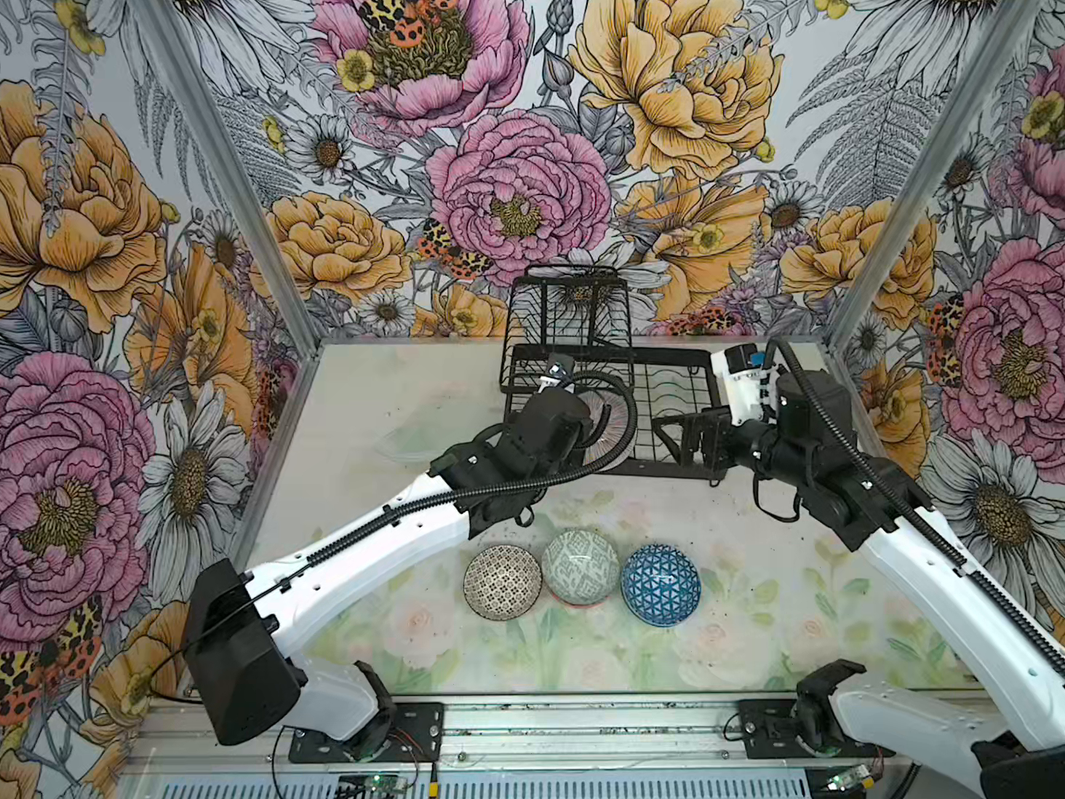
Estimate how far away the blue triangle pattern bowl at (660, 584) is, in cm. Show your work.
Real span ≈ 12.7 cm
Edges: (631, 614), (690, 554)
Span in pixels = sqrt((690 - 631)^2 + (614 - 554)^2) = 84 px
Focal length ≈ 550 px
Distance from the camera = focal length * real span / span in pixels = 550 * 12.7 / 84 = 83.2 cm
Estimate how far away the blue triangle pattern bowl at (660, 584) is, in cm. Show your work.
Real span ≈ 11.9 cm
Edges: (631, 554), (690, 614)
Span in pixels = sqrt((690 - 631)^2 + (614 - 554)^2) = 84 px
Distance from the camera = focal length * real span / span in pixels = 550 * 11.9 / 84 = 77.9 cm
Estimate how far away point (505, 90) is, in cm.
87.9
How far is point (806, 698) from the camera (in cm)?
67.8
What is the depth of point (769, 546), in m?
0.932
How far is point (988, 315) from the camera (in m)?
0.847
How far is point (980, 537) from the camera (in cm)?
87.1
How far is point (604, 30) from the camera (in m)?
0.818
